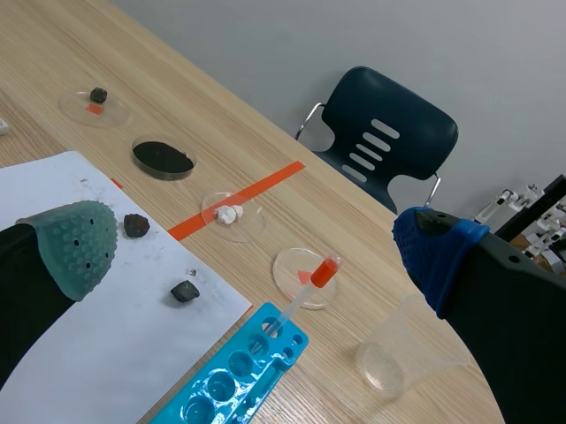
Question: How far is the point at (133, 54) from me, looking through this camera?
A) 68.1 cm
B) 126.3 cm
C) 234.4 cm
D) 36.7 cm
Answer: A

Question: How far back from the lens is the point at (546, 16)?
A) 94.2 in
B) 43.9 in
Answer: B

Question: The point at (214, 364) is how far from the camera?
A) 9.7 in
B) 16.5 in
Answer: A

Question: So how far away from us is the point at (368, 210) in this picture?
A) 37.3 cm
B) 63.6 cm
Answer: B

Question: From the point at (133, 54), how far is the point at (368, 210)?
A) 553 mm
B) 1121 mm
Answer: A

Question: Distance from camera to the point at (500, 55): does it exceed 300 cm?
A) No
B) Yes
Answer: A

